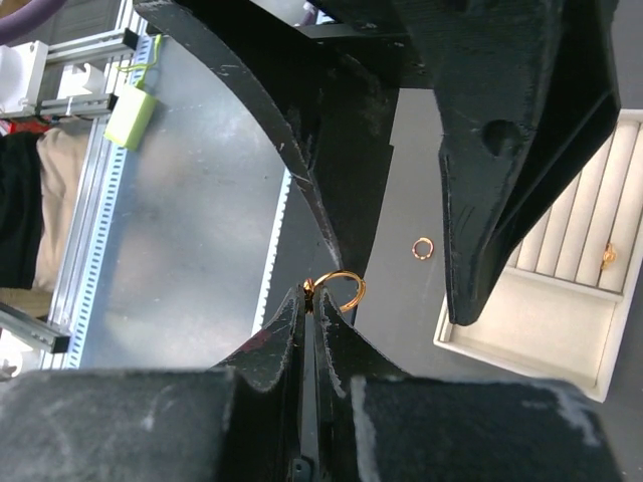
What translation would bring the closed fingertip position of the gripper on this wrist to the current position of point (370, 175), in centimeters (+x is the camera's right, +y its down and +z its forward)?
(2.2, -4.7, 0.1)

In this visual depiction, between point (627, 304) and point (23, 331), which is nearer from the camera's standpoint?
point (627, 304)

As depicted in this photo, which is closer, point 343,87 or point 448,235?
point 448,235

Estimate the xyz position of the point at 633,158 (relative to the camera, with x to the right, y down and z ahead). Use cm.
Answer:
(25.4, -7.0, 31.6)

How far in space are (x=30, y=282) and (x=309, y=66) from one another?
3.320 feet

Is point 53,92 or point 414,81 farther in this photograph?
point 53,92

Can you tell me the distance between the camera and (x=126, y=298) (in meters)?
0.619

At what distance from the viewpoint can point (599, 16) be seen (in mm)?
66

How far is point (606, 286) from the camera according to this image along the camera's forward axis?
311 millimetres

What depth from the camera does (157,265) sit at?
59.2cm

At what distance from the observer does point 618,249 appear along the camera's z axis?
31.1cm

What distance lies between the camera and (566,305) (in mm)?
333

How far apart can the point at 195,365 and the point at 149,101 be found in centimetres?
42.1

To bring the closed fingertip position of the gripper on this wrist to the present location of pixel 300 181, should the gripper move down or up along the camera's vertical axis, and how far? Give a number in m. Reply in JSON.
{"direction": "up", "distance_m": 0.041}

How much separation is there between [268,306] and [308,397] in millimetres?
397

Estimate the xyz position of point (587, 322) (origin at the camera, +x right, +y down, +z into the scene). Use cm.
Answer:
(22.1, 6.5, 32.4)

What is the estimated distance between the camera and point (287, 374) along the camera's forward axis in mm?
73

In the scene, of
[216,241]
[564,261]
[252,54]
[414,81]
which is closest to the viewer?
[252,54]

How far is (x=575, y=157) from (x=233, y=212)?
18.06 inches

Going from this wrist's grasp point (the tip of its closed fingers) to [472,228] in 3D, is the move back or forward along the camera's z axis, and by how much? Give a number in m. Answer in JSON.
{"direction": "back", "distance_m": 0.050}

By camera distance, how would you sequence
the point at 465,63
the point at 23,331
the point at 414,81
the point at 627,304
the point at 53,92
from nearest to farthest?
the point at 465,63 → the point at 414,81 → the point at 627,304 → the point at 23,331 → the point at 53,92

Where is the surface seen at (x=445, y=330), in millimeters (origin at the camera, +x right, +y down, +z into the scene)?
(116, 81, 367)

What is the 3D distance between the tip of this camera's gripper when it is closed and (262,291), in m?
0.350

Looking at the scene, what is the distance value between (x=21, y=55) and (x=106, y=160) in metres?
0.361

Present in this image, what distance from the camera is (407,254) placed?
0.409 m

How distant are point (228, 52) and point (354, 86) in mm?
49

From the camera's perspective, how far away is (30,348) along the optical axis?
0.737 metres
